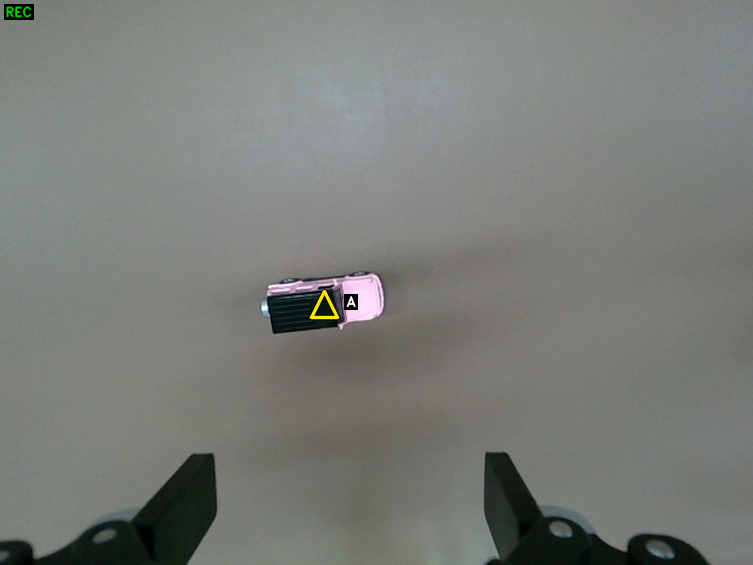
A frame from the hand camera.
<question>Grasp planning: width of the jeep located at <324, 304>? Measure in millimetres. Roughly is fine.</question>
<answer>53 mm</answer>
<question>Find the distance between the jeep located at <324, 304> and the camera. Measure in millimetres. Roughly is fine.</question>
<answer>480 mm</answer>
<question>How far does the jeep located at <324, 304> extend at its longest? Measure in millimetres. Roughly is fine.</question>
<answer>134 mm</answer>
